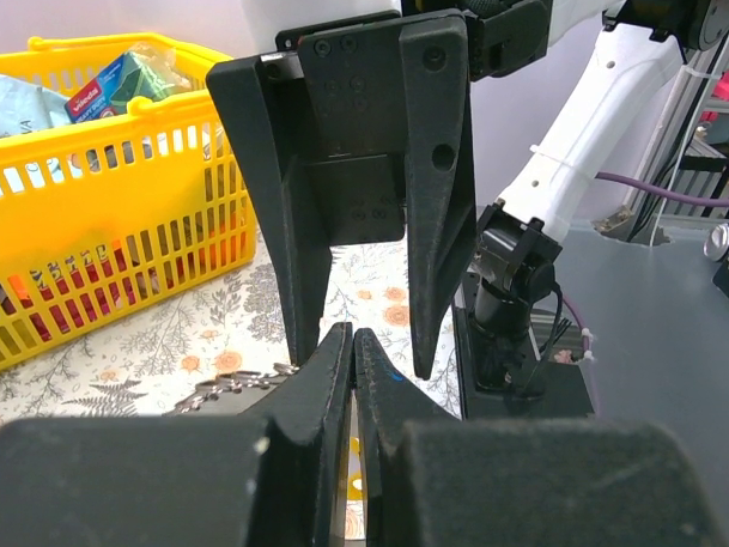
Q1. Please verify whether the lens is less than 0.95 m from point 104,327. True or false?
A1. True

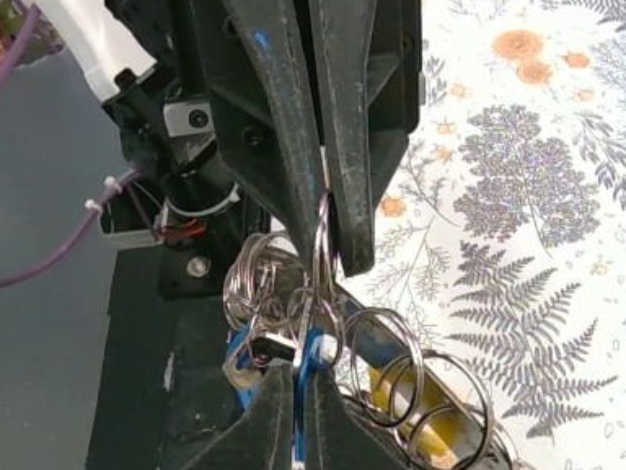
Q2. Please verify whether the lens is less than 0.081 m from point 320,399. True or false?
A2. False

